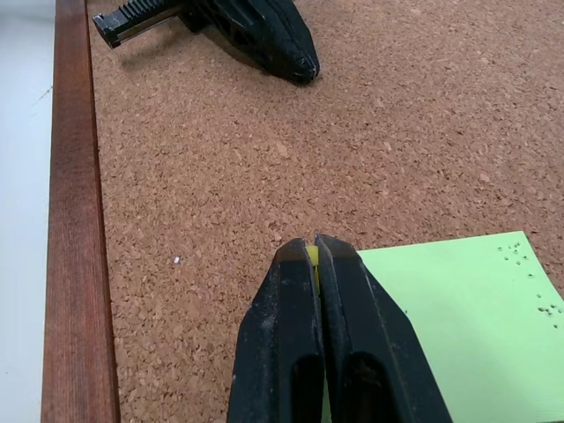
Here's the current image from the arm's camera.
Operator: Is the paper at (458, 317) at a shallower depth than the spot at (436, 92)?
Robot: yes
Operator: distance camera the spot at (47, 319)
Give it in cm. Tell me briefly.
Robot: About 10.0 cm.
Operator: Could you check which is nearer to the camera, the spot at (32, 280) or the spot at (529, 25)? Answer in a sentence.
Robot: The spot at (32, 280) sits closer.
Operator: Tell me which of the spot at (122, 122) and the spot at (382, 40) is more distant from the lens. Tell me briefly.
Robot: Looks like the spot at (382, 40).
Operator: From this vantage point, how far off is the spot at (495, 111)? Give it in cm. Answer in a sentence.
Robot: It's roughly 14.4 cm from the lens.
